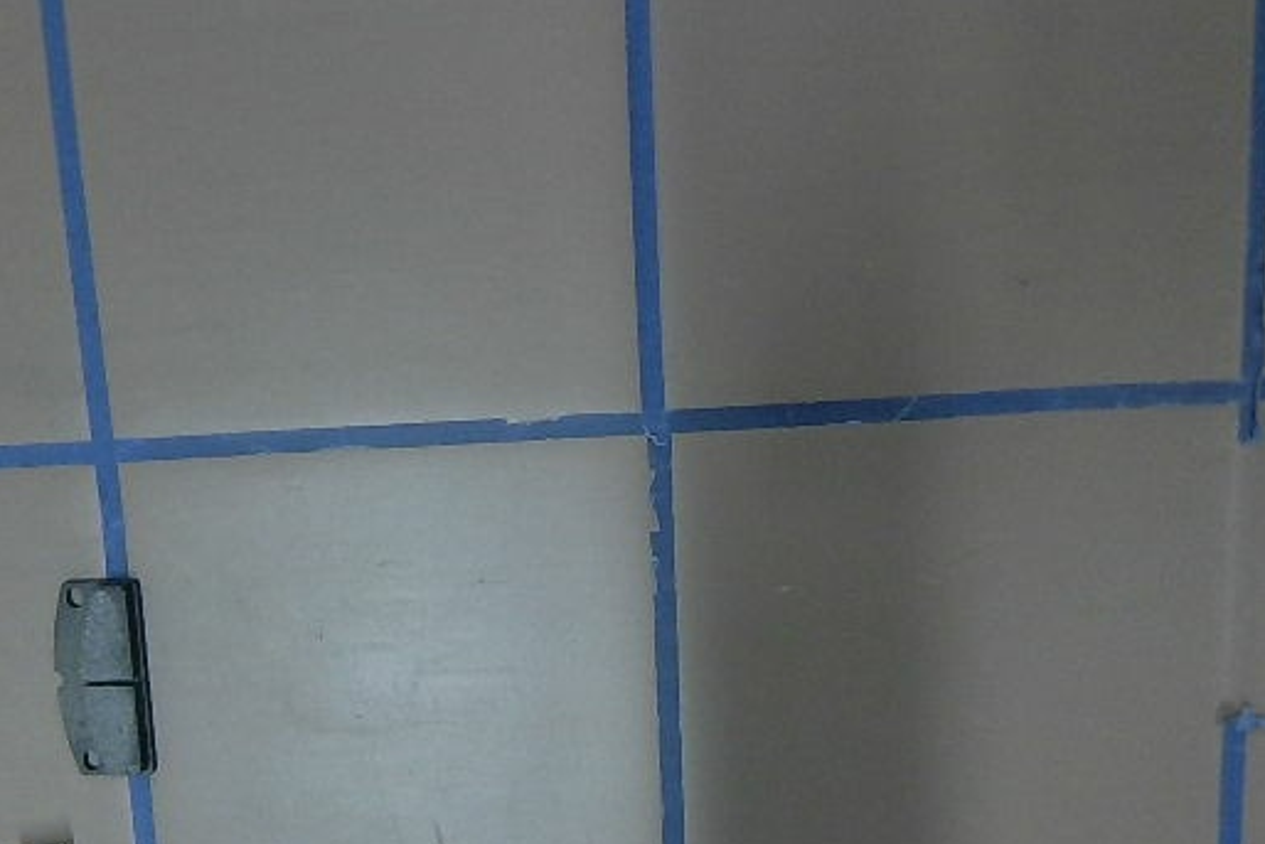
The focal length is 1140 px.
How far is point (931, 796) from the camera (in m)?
0.500
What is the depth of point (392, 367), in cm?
48.4
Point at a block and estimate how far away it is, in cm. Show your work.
Location: (107, 672)
Edge pixels: (93, 579), (112, 775)
Span in pixels = sqrt((112 - 93)^2 + (775 - 579)^2) = 197 px
Real span ≈ 8.9 cm
Depth = focal length * real span / span in pixels = 1140 * 8.9 / 197 = 51.5 cm
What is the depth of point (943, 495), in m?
0.479
